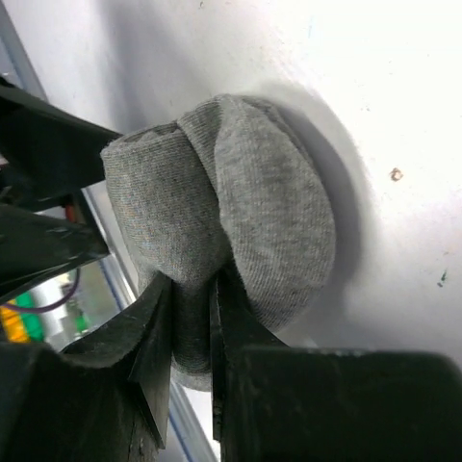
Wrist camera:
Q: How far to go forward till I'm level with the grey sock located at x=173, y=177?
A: 7 mm
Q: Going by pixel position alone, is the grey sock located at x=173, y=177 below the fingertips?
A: no
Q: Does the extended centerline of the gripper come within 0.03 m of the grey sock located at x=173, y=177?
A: no
